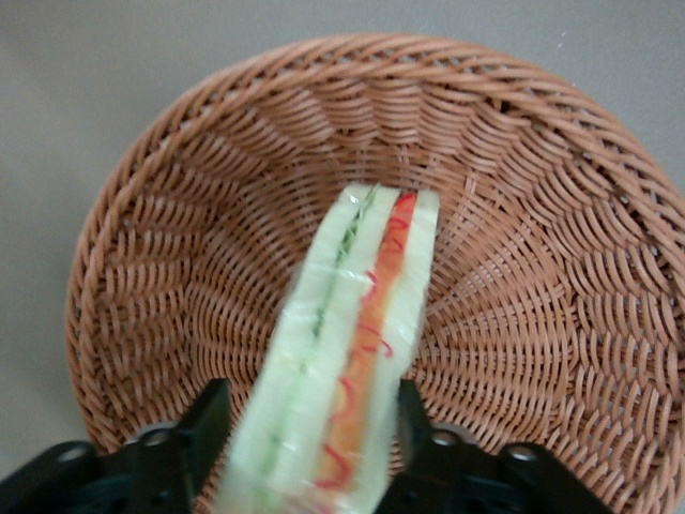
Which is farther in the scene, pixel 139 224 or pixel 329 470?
pixel 139 224

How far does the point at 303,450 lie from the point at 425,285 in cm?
7.8

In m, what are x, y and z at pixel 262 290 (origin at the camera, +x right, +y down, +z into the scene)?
(-0.046, 0.016, 0.230)

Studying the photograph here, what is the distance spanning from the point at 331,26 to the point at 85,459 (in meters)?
0.208

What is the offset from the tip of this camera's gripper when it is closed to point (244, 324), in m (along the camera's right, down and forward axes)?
(-0.044, -0.017, 0.069)

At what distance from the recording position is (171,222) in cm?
20.9

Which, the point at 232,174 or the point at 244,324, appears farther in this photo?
the point at 244,324

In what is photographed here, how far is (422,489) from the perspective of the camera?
86mm

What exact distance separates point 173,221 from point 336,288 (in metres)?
0.101

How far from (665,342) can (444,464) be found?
13.7 cm

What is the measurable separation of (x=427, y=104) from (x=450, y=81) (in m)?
0.019

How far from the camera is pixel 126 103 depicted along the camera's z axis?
232mm

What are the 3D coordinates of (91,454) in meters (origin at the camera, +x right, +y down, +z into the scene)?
(-0.065, 0.049, 0.106)

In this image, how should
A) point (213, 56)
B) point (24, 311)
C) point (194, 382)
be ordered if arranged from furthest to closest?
point (24, 311), point (194, 382), point (213, 56)

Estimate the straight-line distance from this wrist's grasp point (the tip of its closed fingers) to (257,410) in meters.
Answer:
0.029

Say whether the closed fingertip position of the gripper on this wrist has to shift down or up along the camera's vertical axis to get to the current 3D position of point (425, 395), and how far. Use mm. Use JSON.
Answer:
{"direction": "down", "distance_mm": 20}

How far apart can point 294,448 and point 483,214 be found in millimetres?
139

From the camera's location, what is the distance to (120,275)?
203mm

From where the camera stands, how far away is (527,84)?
153 mm

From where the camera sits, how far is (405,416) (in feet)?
0.428

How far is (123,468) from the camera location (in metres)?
0.103

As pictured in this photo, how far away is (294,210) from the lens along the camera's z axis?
0.219 meters

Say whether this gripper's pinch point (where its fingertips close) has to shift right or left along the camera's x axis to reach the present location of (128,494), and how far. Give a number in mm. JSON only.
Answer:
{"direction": "left", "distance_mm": 33}

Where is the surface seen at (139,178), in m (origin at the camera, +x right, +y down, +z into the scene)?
(-0.089, -0.037, 0.179)

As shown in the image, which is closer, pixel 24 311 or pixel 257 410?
pixel 257 410

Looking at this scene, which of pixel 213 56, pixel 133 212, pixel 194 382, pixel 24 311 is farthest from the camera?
pixel 24 311

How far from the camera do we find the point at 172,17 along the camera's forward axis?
0.219 m
